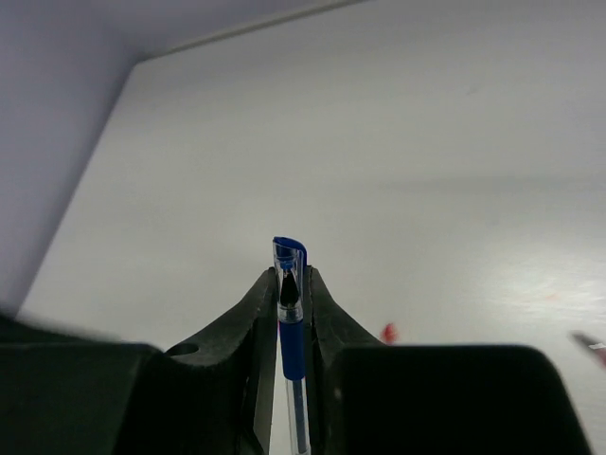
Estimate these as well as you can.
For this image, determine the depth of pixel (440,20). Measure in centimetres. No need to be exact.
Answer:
46 cm from the camera.
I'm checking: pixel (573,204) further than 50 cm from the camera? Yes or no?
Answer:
No.
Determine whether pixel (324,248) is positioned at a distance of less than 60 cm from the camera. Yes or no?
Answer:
Yes.
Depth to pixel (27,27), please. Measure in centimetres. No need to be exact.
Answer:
Pixel (27,27) sits about 61 cm away.
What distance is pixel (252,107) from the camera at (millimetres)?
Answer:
542 mm, roughly.
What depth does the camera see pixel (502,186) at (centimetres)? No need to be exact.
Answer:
34 cm from the camera.
